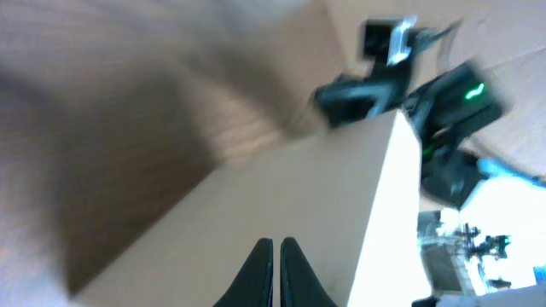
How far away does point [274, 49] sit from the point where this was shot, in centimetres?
~55.0 centimetres
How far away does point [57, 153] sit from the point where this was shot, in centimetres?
~23.0 centimetres
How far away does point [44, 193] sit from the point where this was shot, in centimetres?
~21.8 centimetres
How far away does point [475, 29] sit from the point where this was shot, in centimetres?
~69.9 centimetres
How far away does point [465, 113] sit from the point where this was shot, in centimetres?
~29.3 centimetres
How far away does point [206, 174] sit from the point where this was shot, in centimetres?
~34.9 centimetres
